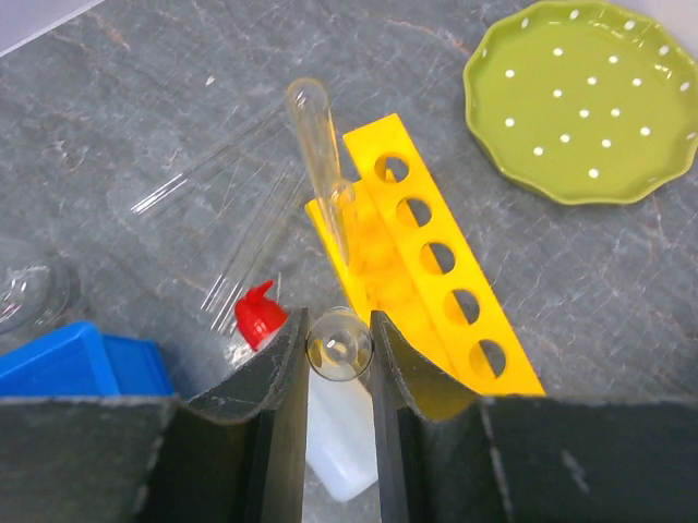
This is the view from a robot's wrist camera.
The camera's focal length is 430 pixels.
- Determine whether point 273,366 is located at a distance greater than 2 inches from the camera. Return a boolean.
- True
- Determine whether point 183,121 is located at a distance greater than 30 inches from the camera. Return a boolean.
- False
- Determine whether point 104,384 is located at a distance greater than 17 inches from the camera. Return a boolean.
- False
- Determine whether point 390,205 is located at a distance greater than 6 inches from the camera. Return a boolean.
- True
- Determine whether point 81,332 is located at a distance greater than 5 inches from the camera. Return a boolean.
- True
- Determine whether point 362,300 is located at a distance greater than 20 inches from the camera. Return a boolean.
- False
